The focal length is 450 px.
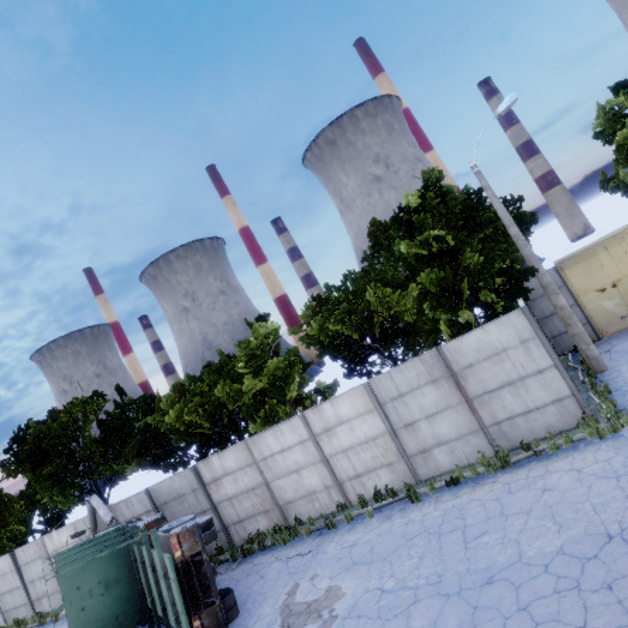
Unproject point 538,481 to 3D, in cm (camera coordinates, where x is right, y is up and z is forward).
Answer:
(557, -418, 1174)

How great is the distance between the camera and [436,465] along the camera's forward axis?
15.1 m

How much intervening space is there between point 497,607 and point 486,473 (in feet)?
18.1

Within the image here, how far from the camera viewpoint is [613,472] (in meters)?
10.5

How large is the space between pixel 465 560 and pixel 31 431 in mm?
23938

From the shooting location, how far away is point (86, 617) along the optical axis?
49.2ft

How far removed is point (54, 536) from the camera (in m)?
22.9

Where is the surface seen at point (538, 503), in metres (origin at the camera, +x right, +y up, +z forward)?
(5.14, -4.35, 10.85)

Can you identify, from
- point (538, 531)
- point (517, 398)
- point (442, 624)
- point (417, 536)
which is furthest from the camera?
point (517, 398)

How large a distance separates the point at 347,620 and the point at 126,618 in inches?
385

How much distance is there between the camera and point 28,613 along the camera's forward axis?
24.2 m

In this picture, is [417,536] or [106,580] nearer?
[417,536]

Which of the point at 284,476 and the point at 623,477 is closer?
the point at 623,477

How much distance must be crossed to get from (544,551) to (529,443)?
5.29 m

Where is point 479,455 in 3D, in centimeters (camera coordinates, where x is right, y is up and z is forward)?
(512, -441, 1461)

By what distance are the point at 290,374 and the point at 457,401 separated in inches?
262

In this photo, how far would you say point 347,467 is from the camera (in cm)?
1629

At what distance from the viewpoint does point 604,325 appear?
20.4 meters

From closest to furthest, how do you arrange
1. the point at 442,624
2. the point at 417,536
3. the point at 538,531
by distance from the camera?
the point at 442,624 → the point at 538,531 → the point at 417,536

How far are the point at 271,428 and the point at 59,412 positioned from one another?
747 inches

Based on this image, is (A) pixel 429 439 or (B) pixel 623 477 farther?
(A) pixel 429 439

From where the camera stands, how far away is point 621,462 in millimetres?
10757

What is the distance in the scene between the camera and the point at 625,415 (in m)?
12.1
